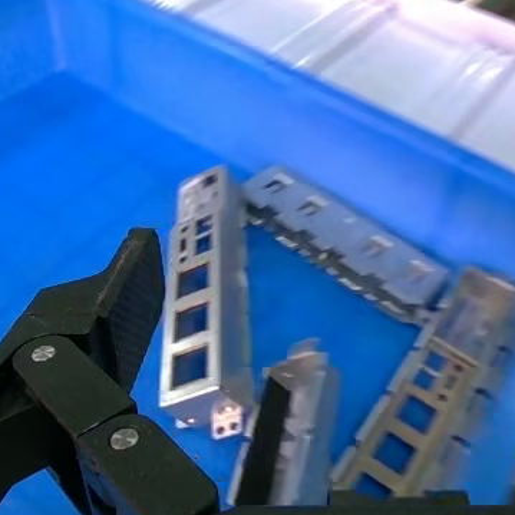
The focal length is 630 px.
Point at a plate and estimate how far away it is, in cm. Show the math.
Pixel: (346, 241)
Edge pixels: (248, 181), (435, 302)
Span in the image = √((435 − 248)² + (302 − 181)²) = 223 px
Real span ≈ 11.6 cm
Depth = focal length × real span / span in the image = 630 × 11.6 / 223 = 32.8 cm
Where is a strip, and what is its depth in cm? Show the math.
Pixel: (284, 438)
Edge pixels: (255, 420), (334, 427)
Span in the image = √((334 − 255)² + (427 − 420)²) = 79 px
Real span ≈ 3.0 cm
Depth = focal length × real span / span in the image = 630 × 3.0 / 79 = 23.9 cm
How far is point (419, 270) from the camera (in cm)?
30.3
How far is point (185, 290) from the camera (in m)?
0.26
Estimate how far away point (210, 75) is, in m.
0.34
